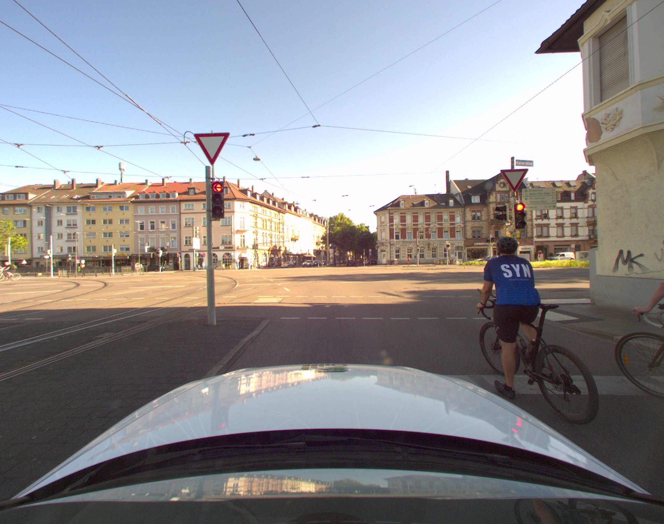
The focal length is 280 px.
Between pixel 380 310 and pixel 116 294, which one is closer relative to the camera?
pixel 380 310

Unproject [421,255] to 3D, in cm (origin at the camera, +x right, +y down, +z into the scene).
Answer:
(1834, -139, 5902)

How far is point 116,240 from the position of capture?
56536mm

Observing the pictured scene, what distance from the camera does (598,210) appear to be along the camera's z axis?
7.77 meters

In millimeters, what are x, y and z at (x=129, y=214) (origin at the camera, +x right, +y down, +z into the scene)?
(-42040, -9632, 56702)

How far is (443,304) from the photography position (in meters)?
9.11

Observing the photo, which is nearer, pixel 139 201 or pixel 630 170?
pixel 630 170

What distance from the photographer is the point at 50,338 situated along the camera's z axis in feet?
16.9

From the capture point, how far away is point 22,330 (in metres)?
5.68

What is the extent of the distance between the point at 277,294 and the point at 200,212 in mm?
53251

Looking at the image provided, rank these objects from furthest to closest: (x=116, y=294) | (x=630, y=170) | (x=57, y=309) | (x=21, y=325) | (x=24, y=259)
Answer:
(x=24, y=259)
(x=116, y=294)
(x=57, y=309)
(x=630, y=170)
(x=21, y=325)

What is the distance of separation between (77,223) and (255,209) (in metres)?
36.4

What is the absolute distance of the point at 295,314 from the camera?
752 cm

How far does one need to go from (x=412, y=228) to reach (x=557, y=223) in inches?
1141

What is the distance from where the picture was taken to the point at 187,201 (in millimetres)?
56856

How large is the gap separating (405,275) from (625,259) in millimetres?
14483

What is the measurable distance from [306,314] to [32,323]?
654cm

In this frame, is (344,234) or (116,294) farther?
(344,234)

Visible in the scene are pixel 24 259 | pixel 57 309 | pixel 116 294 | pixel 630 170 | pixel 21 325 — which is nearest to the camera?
pixel 21 325

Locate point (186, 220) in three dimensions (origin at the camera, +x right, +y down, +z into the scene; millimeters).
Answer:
(-29961, -8536, 57062)

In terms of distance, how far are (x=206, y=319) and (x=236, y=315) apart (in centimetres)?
79

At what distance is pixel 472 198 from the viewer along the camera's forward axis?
58716mm

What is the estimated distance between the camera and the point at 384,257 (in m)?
59.2
